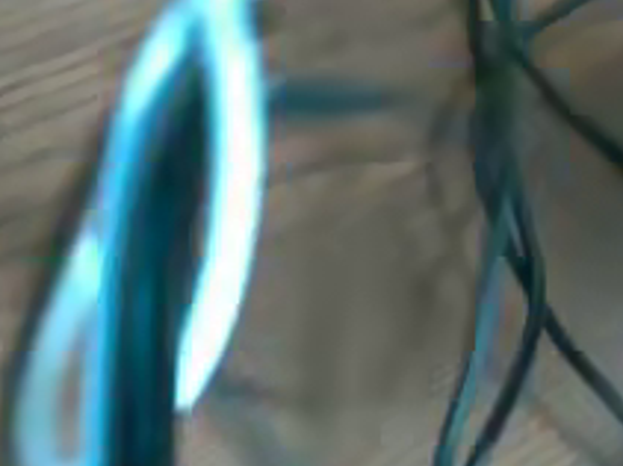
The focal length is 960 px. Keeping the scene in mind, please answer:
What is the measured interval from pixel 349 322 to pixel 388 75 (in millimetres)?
96

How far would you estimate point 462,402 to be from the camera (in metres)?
0.330

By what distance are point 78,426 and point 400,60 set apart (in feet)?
0.587

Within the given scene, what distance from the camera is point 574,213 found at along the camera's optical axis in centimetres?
37.2

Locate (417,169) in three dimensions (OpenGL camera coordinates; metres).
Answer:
(0.035, 0.022, -0.356)

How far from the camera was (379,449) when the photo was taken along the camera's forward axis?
0.314 metres

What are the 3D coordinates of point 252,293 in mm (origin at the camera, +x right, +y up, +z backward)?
(-20, -20, -317)

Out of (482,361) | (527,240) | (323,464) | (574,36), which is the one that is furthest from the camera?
(574,36)

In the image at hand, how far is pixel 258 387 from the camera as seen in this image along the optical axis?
30.6 centimetres

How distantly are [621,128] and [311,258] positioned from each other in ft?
0.451

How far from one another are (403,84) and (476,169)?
40 mm

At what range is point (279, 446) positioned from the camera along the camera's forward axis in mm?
302

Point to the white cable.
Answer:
[234, 169]

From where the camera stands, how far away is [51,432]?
0.911 feet

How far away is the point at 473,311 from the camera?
34.4 centimetres

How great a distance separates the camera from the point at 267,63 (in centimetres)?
35.0

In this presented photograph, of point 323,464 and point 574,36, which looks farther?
point 574,36

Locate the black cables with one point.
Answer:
(488, 110)
